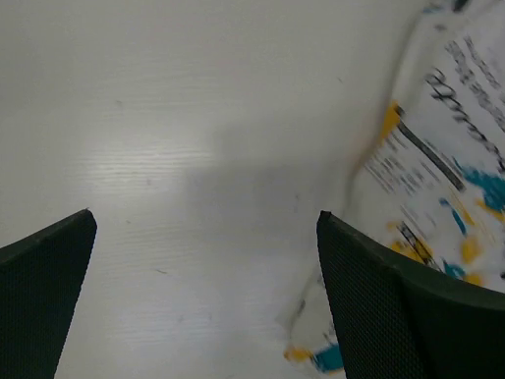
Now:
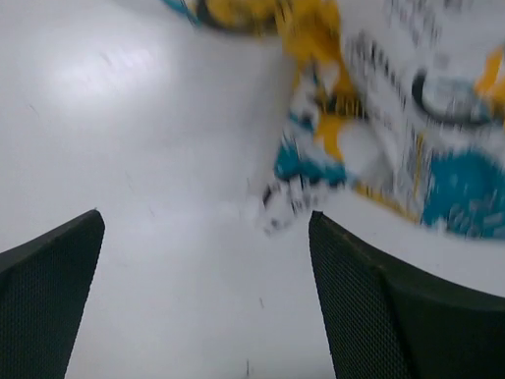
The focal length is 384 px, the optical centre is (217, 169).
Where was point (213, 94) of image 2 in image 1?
[267, 86]
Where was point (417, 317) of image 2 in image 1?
on the gripper
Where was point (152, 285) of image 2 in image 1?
[179, 278]
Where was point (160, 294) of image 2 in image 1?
[185, 290]
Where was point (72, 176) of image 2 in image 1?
[122, 150]
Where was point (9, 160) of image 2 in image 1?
[65, 128]
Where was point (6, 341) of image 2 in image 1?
on the gripper
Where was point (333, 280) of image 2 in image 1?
on the gripper
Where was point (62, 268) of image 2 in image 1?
on the gripper
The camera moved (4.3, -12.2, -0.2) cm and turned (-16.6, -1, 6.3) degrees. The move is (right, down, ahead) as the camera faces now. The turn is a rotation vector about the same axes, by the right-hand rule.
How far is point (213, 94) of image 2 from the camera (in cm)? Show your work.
Match in image 1: (267, 86)
Lens distortion: small
With the camera's turn undone = (267, 86) rotated by (16.6, 1, -6.3) degrees = (263, -49)
Parallax in y = -49 - 94 = -143 px
Pixels from centre = -49 - 169 = -218 px
Depth = (focal length * move down - pixels from centre * move ahead) / parallax = (384 * (-12.2) - (-218) * (-0.2)) / (-143) = (-4684.8 - 43.6) / (-143) = -4728.4 / (-143) = 33.1 cm
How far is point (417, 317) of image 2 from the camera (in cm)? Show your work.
Match in image 1: it moves with the camera, so can't triangulate
Depth by eye ~ 6.7 cm
